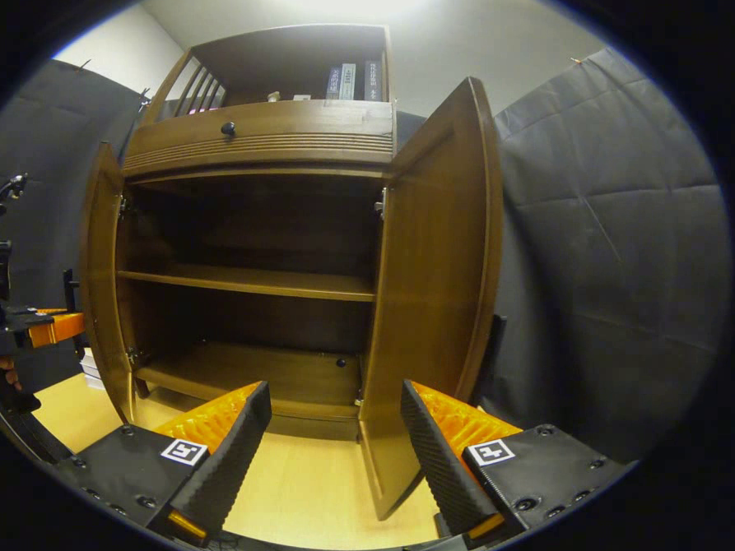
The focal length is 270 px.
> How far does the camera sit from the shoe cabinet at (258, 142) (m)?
0.362 metres
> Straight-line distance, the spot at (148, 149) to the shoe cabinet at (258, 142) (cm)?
26.1 centimetres
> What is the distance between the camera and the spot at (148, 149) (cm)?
33.5 centimetres
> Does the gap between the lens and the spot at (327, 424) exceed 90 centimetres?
Nope
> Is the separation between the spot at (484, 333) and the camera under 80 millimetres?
Nope
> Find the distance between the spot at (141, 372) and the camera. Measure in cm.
40.0 centimetres
